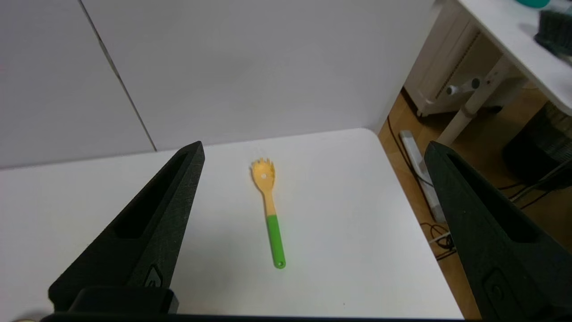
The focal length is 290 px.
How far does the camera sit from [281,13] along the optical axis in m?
0.33

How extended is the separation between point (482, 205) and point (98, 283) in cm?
9.9

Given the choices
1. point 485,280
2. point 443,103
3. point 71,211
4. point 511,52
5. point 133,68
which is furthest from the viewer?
point 443,103

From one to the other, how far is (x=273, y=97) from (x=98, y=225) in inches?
12.48

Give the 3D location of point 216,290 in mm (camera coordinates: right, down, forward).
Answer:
(-93, 166, 378)

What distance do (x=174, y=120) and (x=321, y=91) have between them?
0.23m

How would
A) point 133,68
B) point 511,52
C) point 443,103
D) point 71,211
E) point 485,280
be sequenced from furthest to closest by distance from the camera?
point 443,103 → point 511,52 → point 71,211 → point 133,68 → point 485,280

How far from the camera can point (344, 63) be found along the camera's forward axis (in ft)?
1.37

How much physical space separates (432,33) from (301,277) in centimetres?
143.2

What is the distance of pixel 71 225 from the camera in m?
0.41

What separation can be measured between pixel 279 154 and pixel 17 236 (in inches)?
15.53

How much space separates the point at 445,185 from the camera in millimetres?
100

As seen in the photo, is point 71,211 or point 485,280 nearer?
point 485,280

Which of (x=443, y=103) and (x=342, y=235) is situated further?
(x=443, y=103)

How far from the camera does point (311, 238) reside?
426mm

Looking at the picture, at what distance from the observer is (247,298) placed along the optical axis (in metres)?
0.37

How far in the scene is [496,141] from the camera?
1.59 m

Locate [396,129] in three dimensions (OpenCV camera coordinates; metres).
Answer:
(0.592, -0.186, 1.586)

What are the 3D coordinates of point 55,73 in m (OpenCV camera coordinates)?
(-0.276, -0.106, 0.339)

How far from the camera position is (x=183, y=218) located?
0.10m

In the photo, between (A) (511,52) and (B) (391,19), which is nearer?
(B) (391,19)

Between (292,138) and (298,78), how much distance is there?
5.21 inches

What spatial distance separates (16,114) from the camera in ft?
1.23
